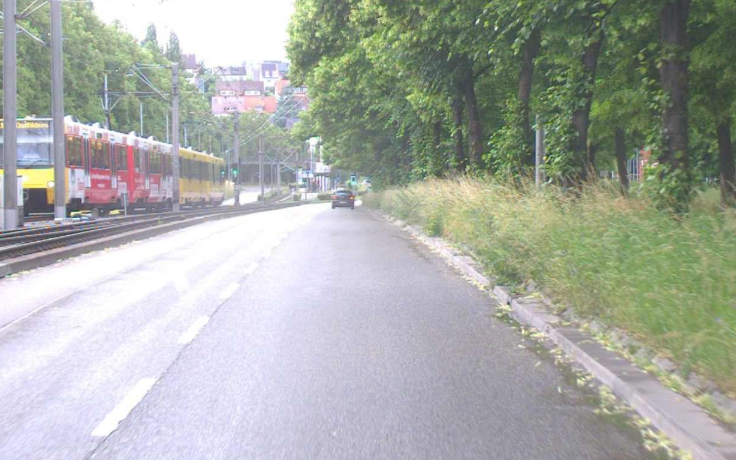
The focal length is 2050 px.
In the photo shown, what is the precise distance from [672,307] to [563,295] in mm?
4979

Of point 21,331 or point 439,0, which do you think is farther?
point 439,0

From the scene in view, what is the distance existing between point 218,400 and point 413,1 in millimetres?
28956

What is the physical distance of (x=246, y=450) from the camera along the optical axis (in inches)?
438

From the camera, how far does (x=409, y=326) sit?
1976 cm

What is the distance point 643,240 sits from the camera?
58.6 ft

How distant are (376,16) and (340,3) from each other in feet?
8.62

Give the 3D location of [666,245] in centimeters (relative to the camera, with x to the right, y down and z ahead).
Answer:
(244, 13, 1678)

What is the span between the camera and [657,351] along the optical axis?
49.8 feet

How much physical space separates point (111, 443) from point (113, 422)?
0.92 m

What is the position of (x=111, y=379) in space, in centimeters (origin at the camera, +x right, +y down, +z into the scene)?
(-184, 106, 1473)

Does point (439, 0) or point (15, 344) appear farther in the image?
point (439, 0)

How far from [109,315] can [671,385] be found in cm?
803

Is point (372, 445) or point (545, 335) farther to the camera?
point (545, 335)

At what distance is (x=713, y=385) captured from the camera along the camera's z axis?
41.0ft

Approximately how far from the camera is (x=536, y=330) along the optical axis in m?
19.6

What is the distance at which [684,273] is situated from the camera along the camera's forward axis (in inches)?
620

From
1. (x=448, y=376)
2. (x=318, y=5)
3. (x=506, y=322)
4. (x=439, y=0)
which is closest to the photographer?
(x=448, y=376)

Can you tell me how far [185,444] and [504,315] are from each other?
10217mm

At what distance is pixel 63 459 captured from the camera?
1068 centimetres

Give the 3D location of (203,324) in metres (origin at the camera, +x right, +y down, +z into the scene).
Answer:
(-1.55, 0.89, 19.40)

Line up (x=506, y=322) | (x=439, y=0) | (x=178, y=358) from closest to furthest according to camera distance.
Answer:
1. (x=178, y=358)
2. (x=506, y=322)
3. (x=439, y=0)

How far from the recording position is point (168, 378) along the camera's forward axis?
14.7 m
